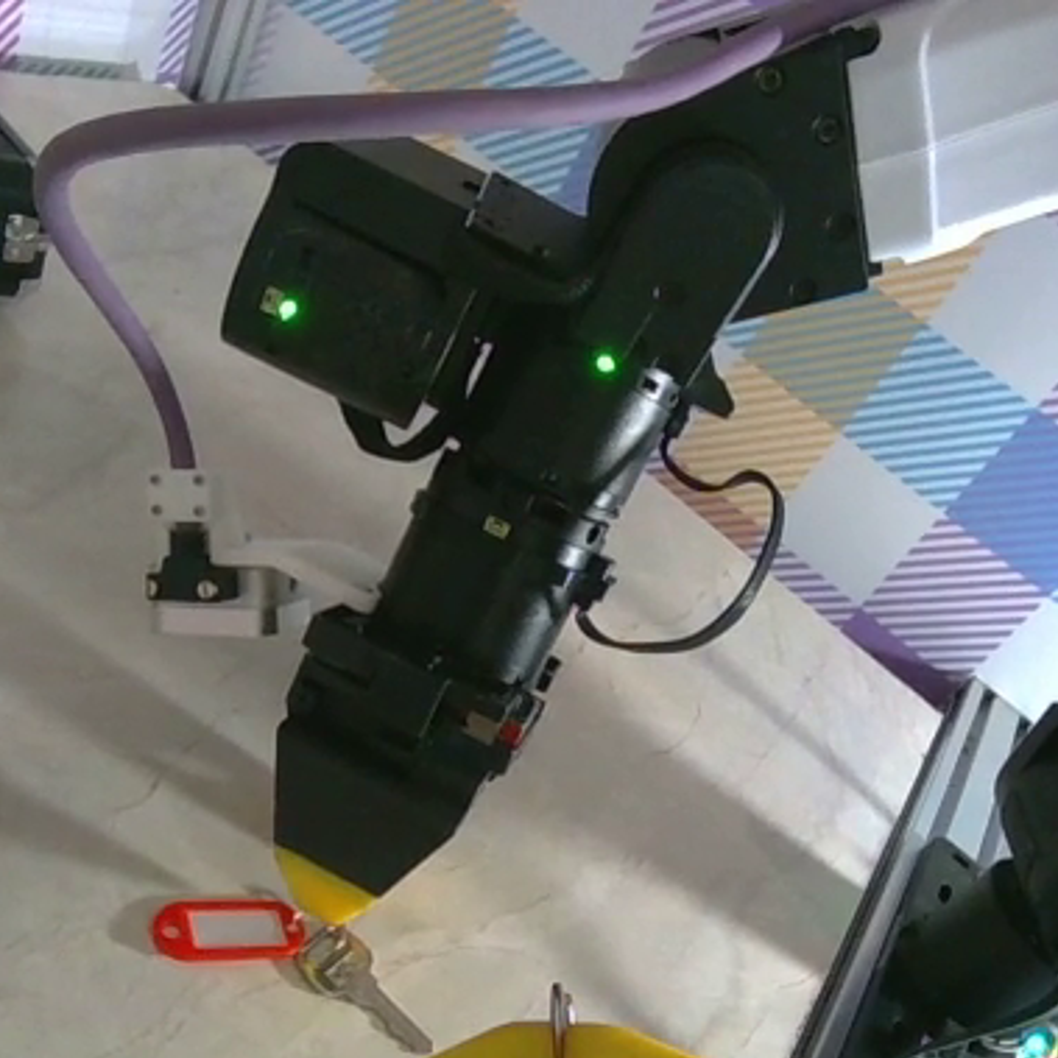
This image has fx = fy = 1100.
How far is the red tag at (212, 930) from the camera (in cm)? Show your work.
True span ≈ 4.7 cm
Edges: (152, 930), (302, 930)
Apparent span = 302 - 152 = 150 px
Distance = focal length · true span / apparent span = 1100 · 4.7 / 150 = 34.5 cm
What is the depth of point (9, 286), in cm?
49.3
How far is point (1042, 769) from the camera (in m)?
0.44
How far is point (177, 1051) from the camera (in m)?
0.31
